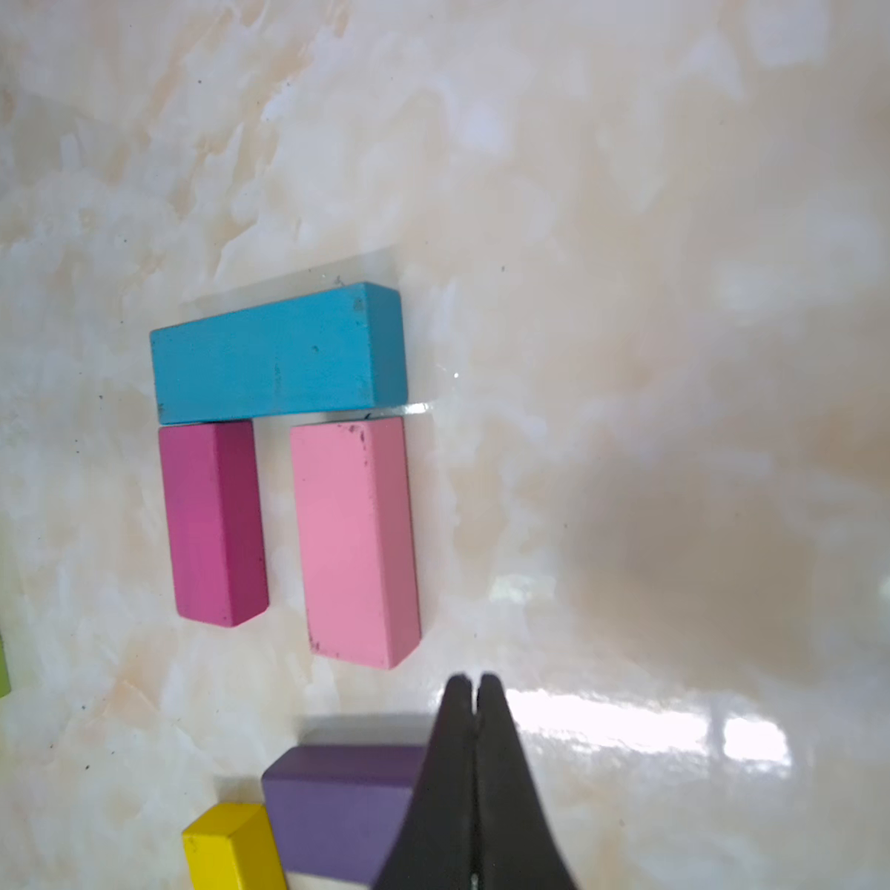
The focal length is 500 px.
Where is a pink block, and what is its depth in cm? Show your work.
Pixel: (351, 465)
Edges: (346, 422), (366, 664)
Size in pixels = √((366 - 346)² + (664 - 422)²) = 243 px
True size ≈ 5.8 cm
Distance from the camera = focal length · true size / size in pixels = 500 · 5.8 / 243 = 11.9 cm
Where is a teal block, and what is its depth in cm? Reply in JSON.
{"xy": [307, 354], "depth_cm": 13.1}
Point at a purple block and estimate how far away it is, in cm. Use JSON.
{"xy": [337, 789], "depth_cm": 14.0}
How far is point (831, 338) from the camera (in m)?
0.09
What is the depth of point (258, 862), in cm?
16.7
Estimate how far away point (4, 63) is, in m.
0.22
